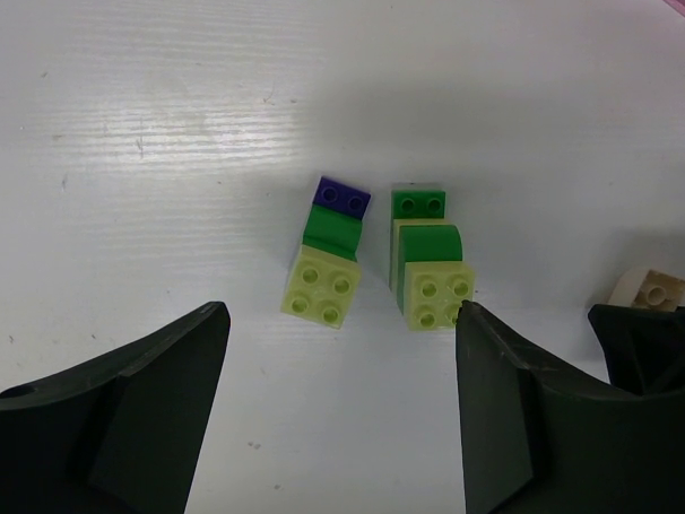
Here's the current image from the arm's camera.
The z-distance from the camera to the point at (433, 306) is 22 centimeters.
The z-distance from the camera to the point at (501, 277) is 29 centimeters.
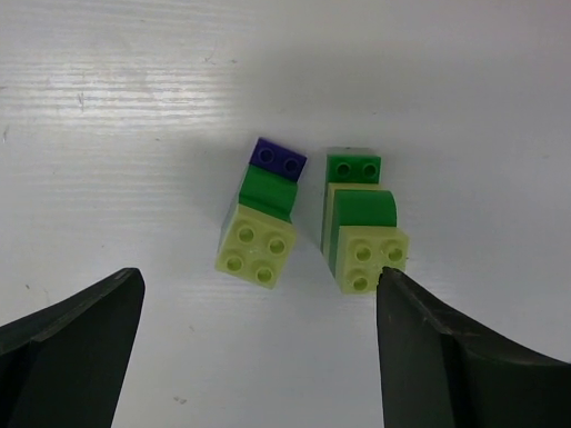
The z-distance from the camera to the point at (301, 199) is 28 centimeters.
The z-distance from the camera to the point at (127, 258) is 28 centimeters.
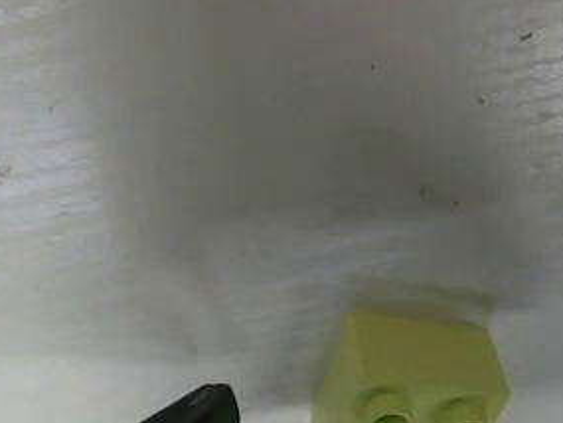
The z-distance from the camera to the point at (46, 370) is 16 centimeters.
The z-distance from the camera to the point at (550, 60) is 13 centimeters.
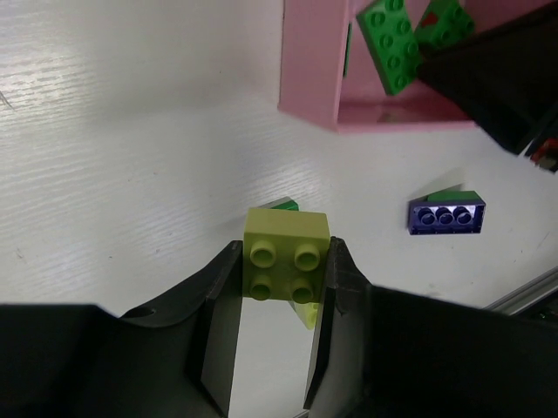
The z-distance from the camera to the point at (63, 22) is 17 centimeters.
The z-distance from the camera to the point at (14, 101) is 17 centimeters.
